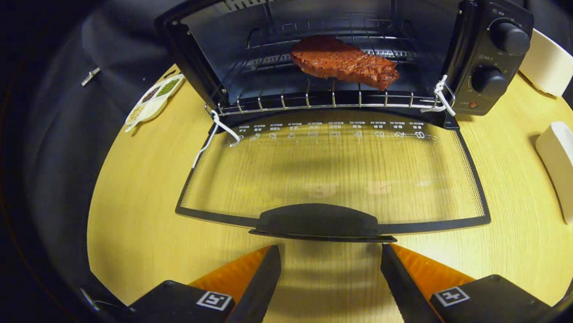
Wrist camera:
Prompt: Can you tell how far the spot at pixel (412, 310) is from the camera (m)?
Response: Close to 0.059 metres.

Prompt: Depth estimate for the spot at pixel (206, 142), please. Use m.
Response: I'd say 0.259 metres.

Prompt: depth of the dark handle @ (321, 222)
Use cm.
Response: I'd say 16.7 centimetres.

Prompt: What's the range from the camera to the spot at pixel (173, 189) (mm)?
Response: About 244 millimetres from the camera.

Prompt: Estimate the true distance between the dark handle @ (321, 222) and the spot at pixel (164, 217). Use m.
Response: Around 0.201 metres, point to point.

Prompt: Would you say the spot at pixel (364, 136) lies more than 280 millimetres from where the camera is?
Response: No.

